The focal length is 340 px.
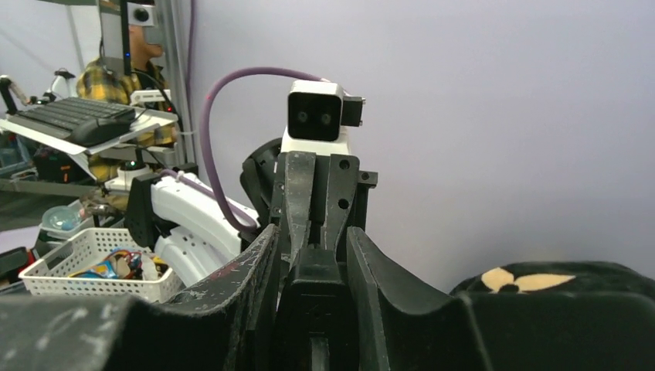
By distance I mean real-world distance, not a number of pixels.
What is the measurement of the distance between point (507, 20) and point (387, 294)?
2.072 ft

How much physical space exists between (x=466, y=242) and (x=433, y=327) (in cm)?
72.1

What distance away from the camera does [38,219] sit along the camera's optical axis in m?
2.513

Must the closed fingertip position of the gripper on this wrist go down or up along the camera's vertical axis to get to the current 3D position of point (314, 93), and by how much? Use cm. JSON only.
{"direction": "up", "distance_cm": 8.9}

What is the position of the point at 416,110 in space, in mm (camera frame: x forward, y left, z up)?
(624, -166, 144)

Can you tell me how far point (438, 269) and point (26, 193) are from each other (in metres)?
3.668

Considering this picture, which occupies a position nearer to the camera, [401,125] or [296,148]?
[296,148]

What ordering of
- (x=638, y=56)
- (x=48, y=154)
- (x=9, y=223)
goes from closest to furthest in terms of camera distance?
(x=638, y=56) → (x=9, y=223) → (x=48, y=154)

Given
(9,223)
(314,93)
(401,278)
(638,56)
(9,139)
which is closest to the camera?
(401,278)

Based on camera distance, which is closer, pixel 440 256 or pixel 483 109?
pixel 483 109

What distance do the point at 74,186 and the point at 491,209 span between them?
3.093 m

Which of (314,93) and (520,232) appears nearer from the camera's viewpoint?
(314,93)

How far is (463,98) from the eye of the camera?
1.982ft

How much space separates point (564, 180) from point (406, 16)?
1.392 ft

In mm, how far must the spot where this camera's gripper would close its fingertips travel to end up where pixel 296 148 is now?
128

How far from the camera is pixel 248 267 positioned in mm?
95

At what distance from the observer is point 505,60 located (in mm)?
571

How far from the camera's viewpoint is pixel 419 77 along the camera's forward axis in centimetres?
60.4

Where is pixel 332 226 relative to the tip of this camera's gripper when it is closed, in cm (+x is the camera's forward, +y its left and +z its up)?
(5.7, -0.7, -0.3)

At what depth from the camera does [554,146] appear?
60.9 centimetres

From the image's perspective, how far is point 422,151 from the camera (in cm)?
65.1

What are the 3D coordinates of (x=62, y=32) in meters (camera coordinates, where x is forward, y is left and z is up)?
(2.824, 2.266, 1.331)

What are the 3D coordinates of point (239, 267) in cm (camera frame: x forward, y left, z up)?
(9.6, 2.5, -2.3)

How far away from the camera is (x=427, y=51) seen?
1.925 ft

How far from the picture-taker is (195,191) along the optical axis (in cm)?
43.8

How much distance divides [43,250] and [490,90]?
2.471 meters

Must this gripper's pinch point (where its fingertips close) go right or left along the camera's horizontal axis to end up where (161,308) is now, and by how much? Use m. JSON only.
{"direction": "left", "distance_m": 0.016}
